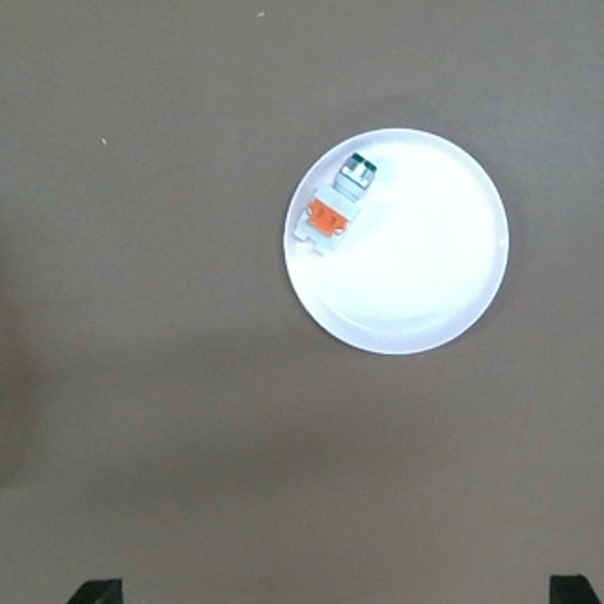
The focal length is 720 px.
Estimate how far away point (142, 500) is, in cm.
64.2
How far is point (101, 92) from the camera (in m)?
0.594
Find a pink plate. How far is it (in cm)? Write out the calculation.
Pixel: (427, 280)
Edge pixels: (395, 129), (395, 355)
Size in pixels = 355 - 129 = 226 px
Physical size ~ 18.5 cm
Distance from the camera = focal length * physical size / size in pixels = 720 * 18.5 / 226 = 58.9 cm
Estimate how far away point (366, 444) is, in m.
0.632
